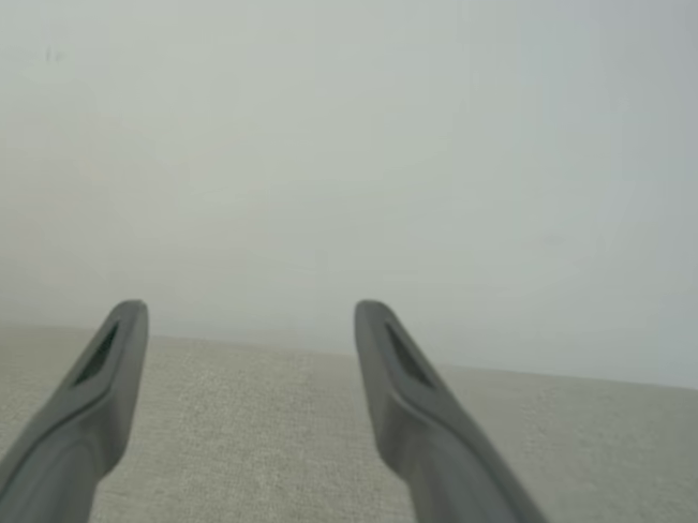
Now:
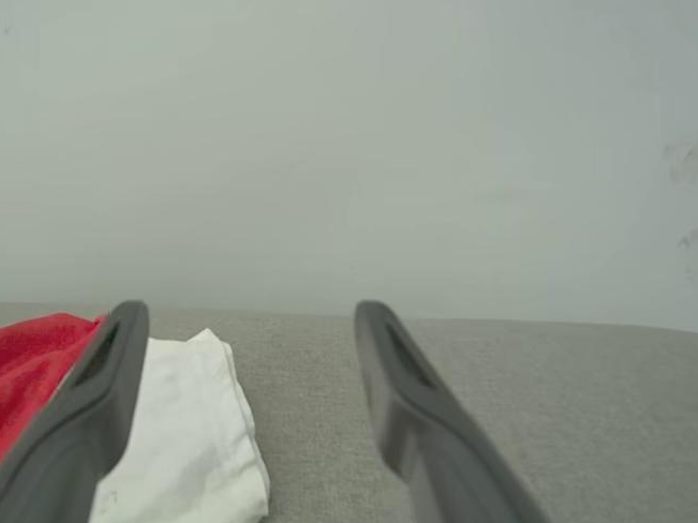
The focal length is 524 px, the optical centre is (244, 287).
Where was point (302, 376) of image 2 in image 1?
[338, 424]
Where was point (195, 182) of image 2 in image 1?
[233, 215]
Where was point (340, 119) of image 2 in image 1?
[381, 161]
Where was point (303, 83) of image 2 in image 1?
[347, 123]
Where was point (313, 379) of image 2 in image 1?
[349, 428]
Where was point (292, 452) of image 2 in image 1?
[328, 506]
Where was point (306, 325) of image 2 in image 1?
[340, 368]
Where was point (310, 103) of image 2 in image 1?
[352, 144]
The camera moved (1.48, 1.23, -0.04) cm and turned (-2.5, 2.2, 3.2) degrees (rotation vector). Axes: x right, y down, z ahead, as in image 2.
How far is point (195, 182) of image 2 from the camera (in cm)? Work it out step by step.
Match in image 1: (233, 215)
Lens distortion: small
Without the rotation = (233, 215) rotated by (2.5, -2.2, -3.2) degrees = (208, 193)
Parallax in x = 208 − 195 = 13 px
Pixels from centre = 208 − 244 = -36 px
Depth = (focal length × move right − pixels from centre × move ahead) ÷ parallax = (524 × 1.48 − (-36) × (-0.04)) ÷ 13 = (775.52 − 1.44) ÷ 13 = 774.08 ÷ 13 = 59.5 cm
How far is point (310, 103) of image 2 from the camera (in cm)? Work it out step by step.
Match in image 1: (352, 144)
Lens distortion: small
Without the rotation = (352, 144) rotated by (2.5, -2.2, -3.2) degrees = (324, 115)
Parallax in x = 324 − 310 = 14 px
Pixels from centre = 324 − 244 = 80 px
Depth = (focal length × move right − pixels from centre × move ahead) ÷ parallax = (524 × 1.48 − 80 × (-0.04)) ÷ 14 = (775.52 − (-3.2)) ÷ 14 = 778.72 ÷ 14 = 55.6 cm
